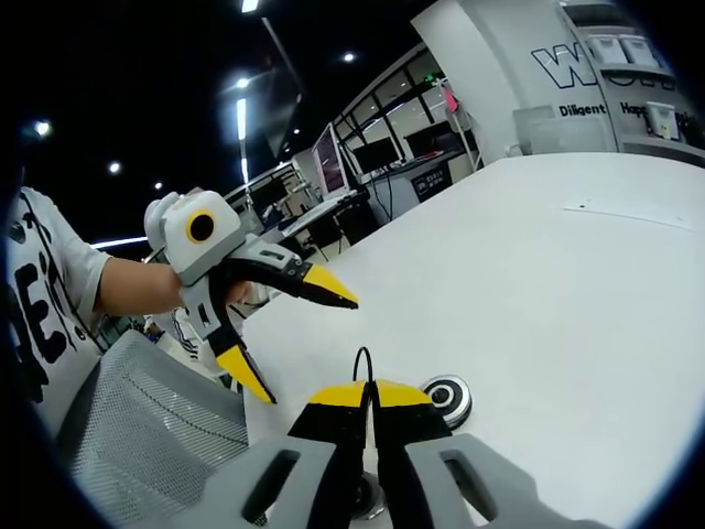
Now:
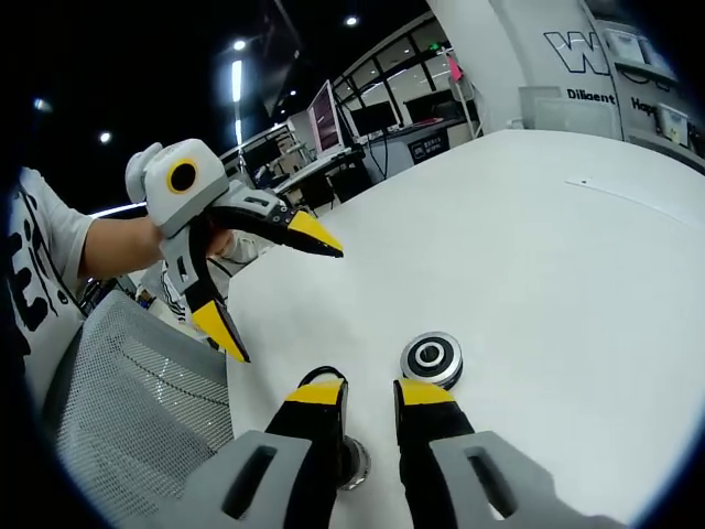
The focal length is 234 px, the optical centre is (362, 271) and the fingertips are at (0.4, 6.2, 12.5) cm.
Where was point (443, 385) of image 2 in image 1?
[454, 422]
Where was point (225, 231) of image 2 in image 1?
[243, 282]
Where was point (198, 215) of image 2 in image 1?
[217, 265]
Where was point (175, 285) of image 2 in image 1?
[197, 330]
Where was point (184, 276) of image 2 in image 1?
[206, 322]
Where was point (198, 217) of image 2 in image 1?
[217, 267]
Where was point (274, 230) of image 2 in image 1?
[290, 284]
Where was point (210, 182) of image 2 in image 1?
[228, 234]
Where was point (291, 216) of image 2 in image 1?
[306, 270]
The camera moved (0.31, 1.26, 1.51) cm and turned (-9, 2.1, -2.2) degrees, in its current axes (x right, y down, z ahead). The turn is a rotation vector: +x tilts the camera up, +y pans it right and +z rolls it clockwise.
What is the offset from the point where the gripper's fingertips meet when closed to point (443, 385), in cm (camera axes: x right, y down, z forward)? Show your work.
In image 1: (454, 422)
Lens distortion: too large to triangulate
Depth ≈ 12.8 cm
Right of the camera ≈ 5.0 cm
Down from the camera ≈ 7.1 cm
Offset = (right, down, depth) − fingertips = (5.0, 7.1, 12.8) − (0.4, 6.2, 12.5) = (4.6, 0.9, 0.3) cm
Between the fingers? maybe
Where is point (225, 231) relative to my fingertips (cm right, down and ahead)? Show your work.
In image 1: (243, 282)
Lens distortion: too large to triangulate
Depth ≈ 20.9 cm
Right of the camera ≈ -14.2 cm
Down from the camera ≈ -4.1 cm
Offset = (right, down, depth) − fingertips = (-14.2, -4.1, 20.9) − (0.4, 6.2, 12.5) = (-14.6, -10.3, 8.4) cm
Between the fingers? no
